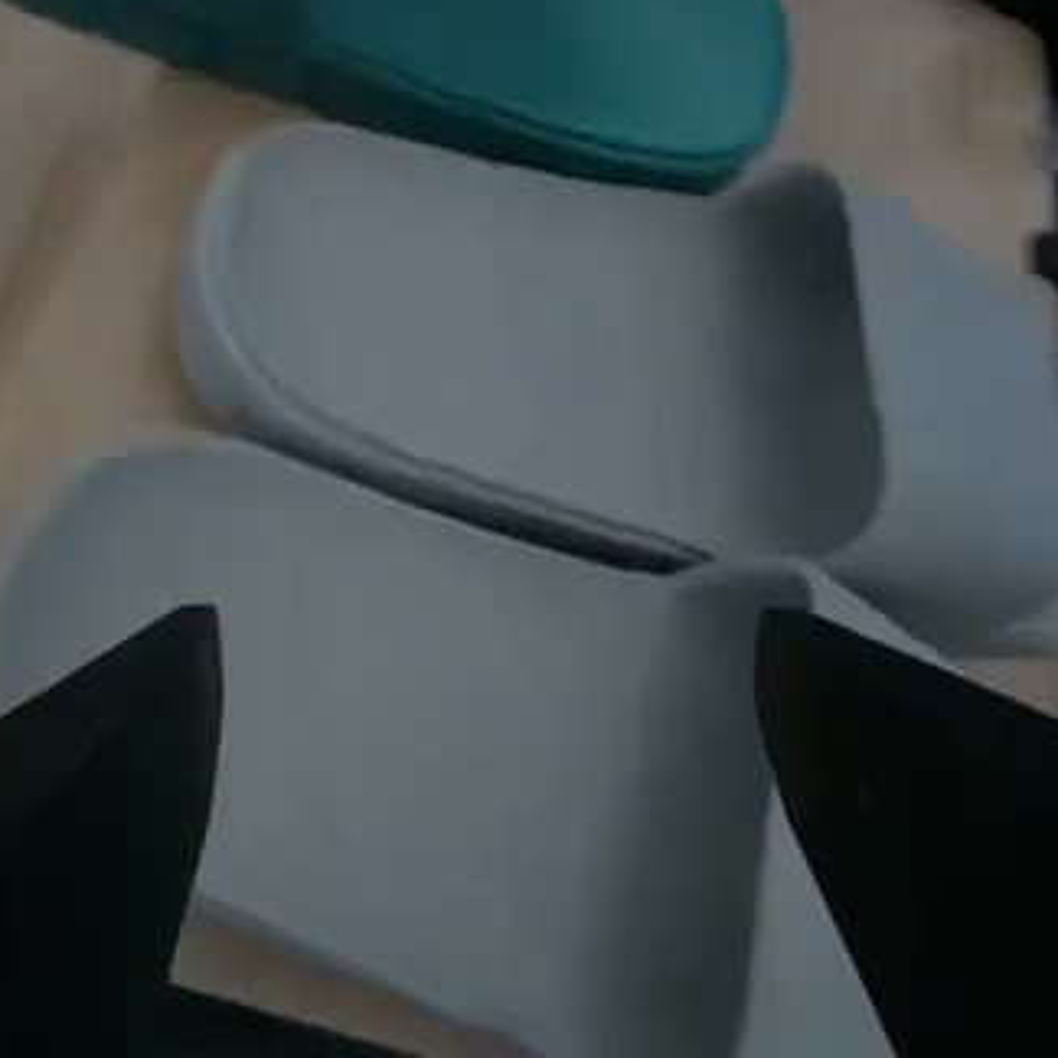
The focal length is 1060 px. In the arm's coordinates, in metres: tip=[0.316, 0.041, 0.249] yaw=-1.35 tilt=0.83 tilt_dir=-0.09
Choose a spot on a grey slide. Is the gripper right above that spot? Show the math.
Grey slide: pixel (501, 831)
Going straight down, the gripper lands at: (293, 789)
Offset right in the picture ≈ 0.041 m
Offset up in the picture ≈ -0.005 m
Picture right, in the arm's axes = (cos(yaw), sin(yaw)) = (cos(-1.35), sin(-1.35)) = (0.219, -0.976)
Picture up, in the arm's axes = (-sin(yaw), cos(yaw)) = (0.976, 0.219)
Move = offset right × picture right + offset up × picture up = 0.041 × (0.219, -0.976) + (-0.005) × (0.976, 0.219) = (0.004, -0.041) m
New position = tip + move = (0.316, 0.041) + (0.004, -0.041) = (0.320, 0.000) m
Distance to move = √(0.004² + (-0.041)²) = 0.041 m
Lined up (within 0.02 m)? 0.041 ≥ 0.02, so no
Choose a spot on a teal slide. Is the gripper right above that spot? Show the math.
Teal slide: pixel (501, 17)
Going straight down, the gripper lands at: (293, 789)
Offset right in the picture ≈ 0.043 m
Offset up in the picture ≈ 0.190 m
Picture right, in the arm's axes = (cos(yaw), sin(yaw)) = (cos(-1.35), sin(-1.35)) = (0.219, -0.976)
Picture up, in the arm's axes = (-sin(yaw), cos(yaw)) = (0.976, 0.219)
Move = offset right × picture right + offset up × picture up = 0.043 × (0.219, -0.976) + 0.190 × (0.976, 0.219) = (0.195, 0.000) m
New position = tip + move = (0.316, 0.041) + (0.195, 0.000) = (0.511, 0.041) m
Distance to move = √(0.195² + 0.000²) = 0.195 m
Lined up (within 0.02 m)? 0.195 ≥ 0.02, so no
